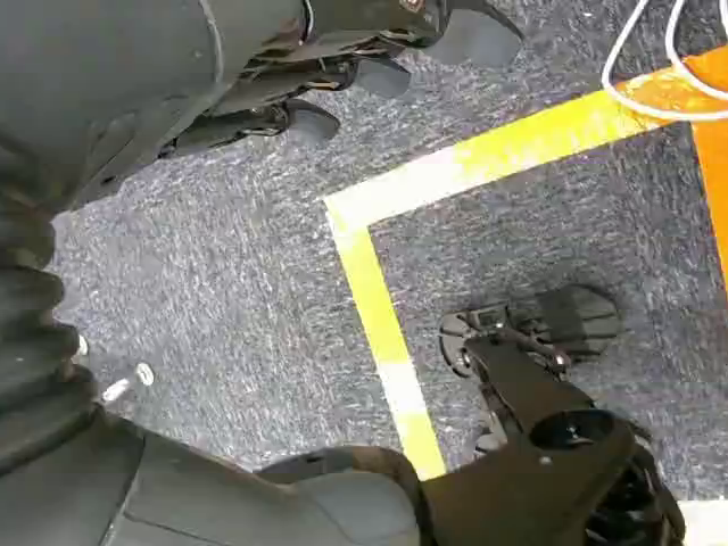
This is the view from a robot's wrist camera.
Query: Estimate the true distance between the point at <486, 178> and the point at <440, 208>. Give it in m.
Result: 0.078
Query: Ranking the point at <440, 208> and the point at <283, 333> by distance from the camera, which comes out farther?
Result: point at <283, 333>
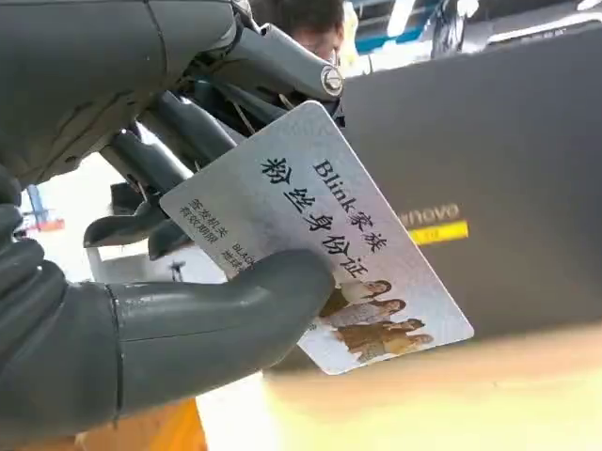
Query: Estimate the true distance between the point at <489, 320> and the point at <438, 263>. Give it in m.
Result: 0.073
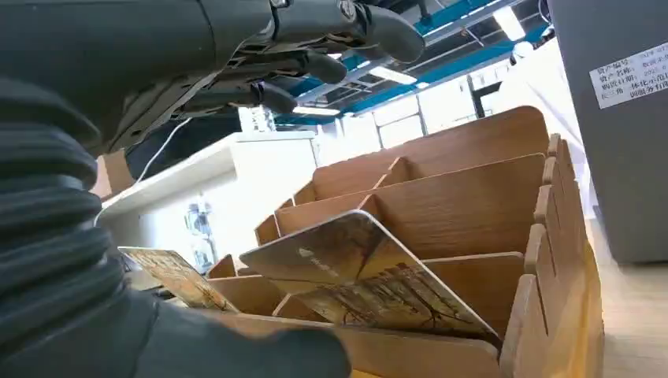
Query: Estimate the true distance between the point at <602, 158> and the point at <627, 16>. Give it in m.
Result: 0.099
